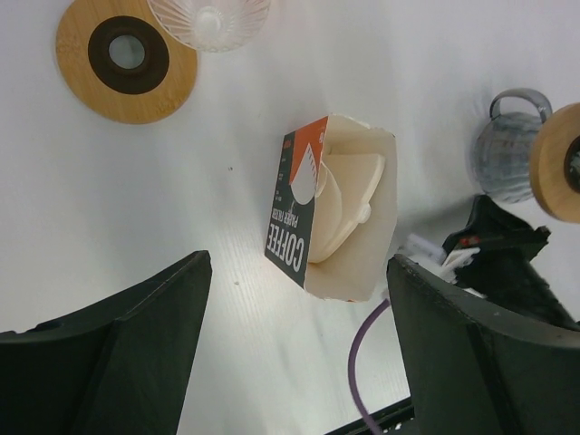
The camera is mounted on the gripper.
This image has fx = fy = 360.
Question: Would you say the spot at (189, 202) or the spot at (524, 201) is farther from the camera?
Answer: spot at (524, 201)

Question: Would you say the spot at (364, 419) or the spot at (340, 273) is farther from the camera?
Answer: spot at (364, 419)

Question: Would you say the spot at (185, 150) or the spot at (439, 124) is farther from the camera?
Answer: spot at (439, 124)

